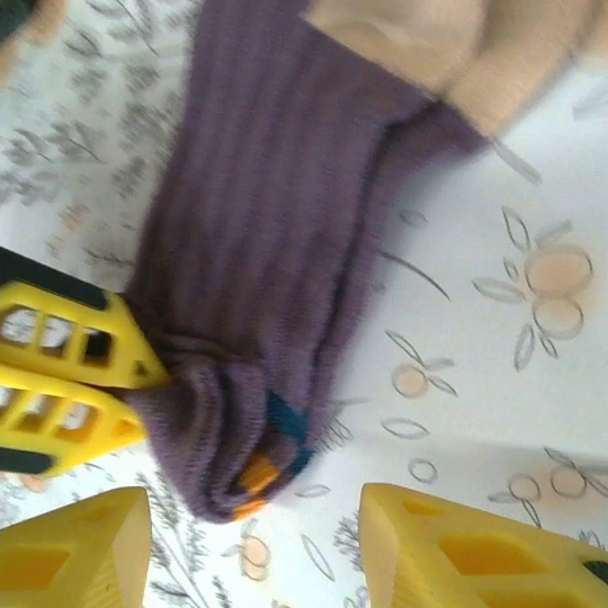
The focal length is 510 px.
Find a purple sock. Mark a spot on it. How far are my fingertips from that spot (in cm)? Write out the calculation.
Where the fingertips would meet: pixel (255, 508), depth: about 9.3 cm
Purple sock: pixel (302, 138), depth: about 13.9 cm
Forward = object depth - fingertip depth = 13.9 - 9.3 = 4.6 cm
Right of the fingertips: about 1.3 cm
Down from the fingertips: about -8.3 cm
Distance = sqrt(forward^2 + right^2 + down^2) = sqrt(4.6^2 + 1.3^2 + (-8.3)^2) = 9.6 cm
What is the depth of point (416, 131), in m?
0.126
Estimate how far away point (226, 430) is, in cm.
14.0
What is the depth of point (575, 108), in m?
0.112
